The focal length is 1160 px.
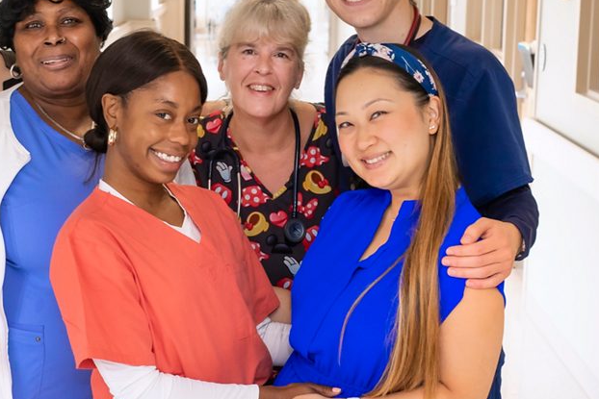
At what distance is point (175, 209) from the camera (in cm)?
203

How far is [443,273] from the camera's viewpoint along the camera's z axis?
1.90m

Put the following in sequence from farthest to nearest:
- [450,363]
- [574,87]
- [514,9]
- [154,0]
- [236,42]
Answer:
[154,0] > [514,9] > [574,87] > [236,42] > [450,363]

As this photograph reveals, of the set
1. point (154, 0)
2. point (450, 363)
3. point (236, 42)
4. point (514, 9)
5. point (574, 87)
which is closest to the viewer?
point (450, 363)

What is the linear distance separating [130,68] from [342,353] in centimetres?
60

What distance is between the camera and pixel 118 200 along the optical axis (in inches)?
76.0

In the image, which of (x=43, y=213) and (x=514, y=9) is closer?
(x=43, y=213)

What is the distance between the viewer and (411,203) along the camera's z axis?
1.99 meters

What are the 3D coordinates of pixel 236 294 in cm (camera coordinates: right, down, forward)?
(-11, 16, 200)

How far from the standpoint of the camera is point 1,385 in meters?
2.09

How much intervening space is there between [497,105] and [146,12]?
50.9 ft

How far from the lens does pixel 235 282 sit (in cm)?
202

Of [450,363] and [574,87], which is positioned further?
[574,87]

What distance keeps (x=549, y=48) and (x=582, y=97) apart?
86cm

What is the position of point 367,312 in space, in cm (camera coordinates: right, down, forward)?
(11, 19, 193)

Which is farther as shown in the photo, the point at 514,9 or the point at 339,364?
the point at 514,9

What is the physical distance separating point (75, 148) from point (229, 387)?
576mm

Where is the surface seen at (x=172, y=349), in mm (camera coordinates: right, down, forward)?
(-210, 249, 1913)

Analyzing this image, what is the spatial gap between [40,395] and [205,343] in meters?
0.39

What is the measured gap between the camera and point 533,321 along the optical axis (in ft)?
19.8

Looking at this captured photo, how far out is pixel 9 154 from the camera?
2.11 meters

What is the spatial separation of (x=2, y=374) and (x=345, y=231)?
0.68 meters

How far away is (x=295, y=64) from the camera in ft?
7.63
